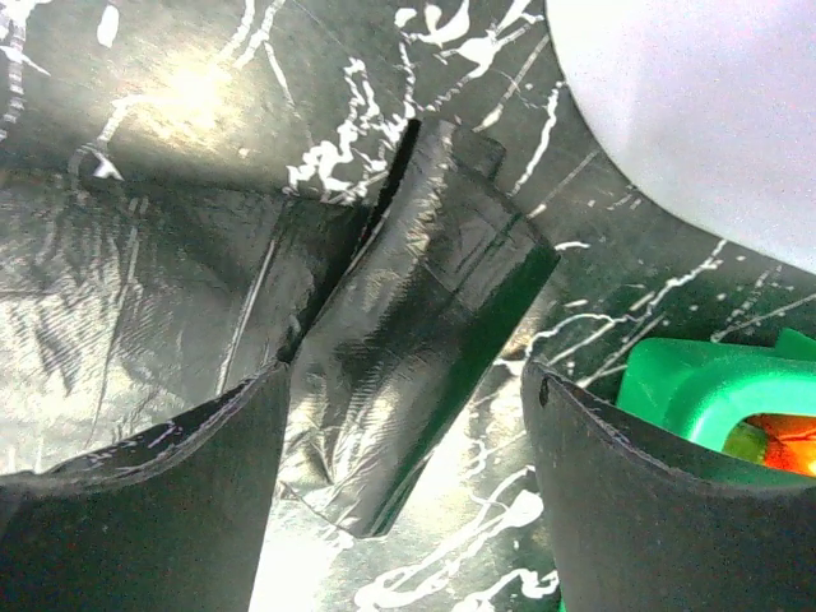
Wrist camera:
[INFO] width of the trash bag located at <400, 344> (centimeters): 5.5
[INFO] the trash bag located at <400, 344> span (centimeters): 12.3
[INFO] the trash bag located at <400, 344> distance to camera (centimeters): 15.6
